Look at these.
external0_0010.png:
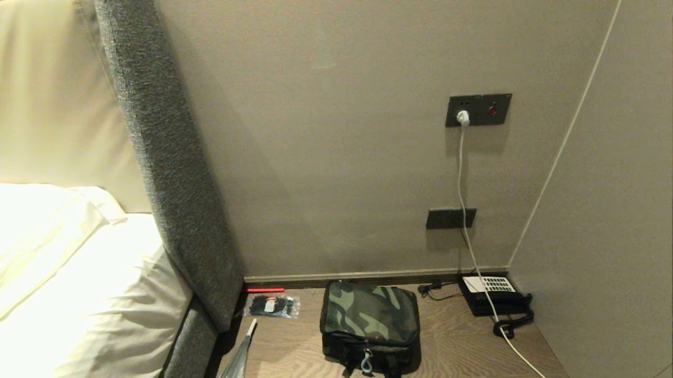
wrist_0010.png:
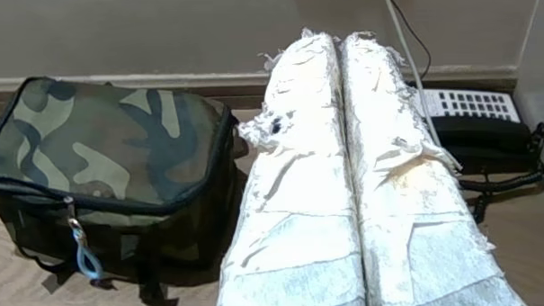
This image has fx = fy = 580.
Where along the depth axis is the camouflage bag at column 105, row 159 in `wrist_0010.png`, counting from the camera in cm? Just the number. 76.8
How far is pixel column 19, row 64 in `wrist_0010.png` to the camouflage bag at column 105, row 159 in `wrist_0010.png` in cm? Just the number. 36.3
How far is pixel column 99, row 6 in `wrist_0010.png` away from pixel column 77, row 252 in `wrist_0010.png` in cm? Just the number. 37.7
